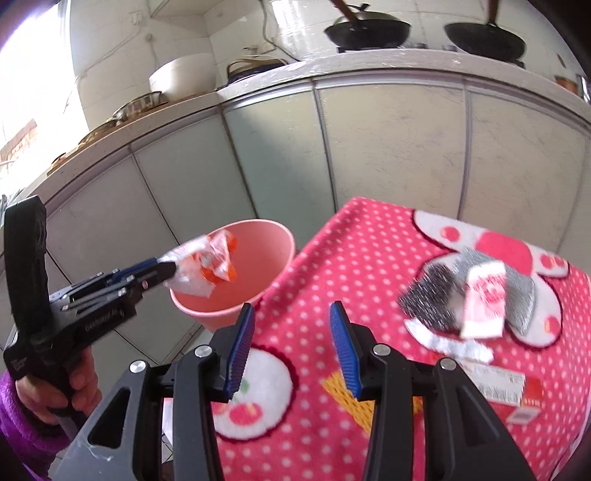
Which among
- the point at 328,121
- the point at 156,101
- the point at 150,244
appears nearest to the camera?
the point at 328,121

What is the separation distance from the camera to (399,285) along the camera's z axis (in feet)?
0.800

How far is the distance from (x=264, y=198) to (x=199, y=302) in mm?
568

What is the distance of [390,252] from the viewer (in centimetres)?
28.4

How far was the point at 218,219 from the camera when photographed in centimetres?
79.5

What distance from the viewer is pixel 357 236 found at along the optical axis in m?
0.320

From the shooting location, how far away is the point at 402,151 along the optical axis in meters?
0.487

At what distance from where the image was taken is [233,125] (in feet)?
2.296

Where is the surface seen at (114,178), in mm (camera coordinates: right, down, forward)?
(-480, -197, 445)

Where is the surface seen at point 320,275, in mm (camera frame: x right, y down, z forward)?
(33, 30, 284)

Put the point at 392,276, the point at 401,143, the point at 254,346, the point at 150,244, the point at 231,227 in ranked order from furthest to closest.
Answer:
the point at 150,244 > the point at 401,143 > the point at 231,227 > the point at 392,276 > the point at 254,346

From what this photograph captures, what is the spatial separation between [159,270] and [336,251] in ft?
0.729

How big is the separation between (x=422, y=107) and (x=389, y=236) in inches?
13.98

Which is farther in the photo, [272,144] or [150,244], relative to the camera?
[272,144]

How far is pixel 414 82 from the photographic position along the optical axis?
35.1 centimetres

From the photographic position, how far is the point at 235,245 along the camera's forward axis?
7.49 inches

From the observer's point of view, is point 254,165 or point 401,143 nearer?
point 401,143

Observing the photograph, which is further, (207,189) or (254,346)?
(207,189)

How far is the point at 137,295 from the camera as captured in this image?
13.4 centimetres

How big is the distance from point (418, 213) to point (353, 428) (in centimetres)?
30.5

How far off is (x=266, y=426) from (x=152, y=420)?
0.487 feet

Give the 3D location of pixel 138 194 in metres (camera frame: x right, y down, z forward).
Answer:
(-0.440, -0.163, 0.518)

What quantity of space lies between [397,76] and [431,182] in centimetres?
28.2
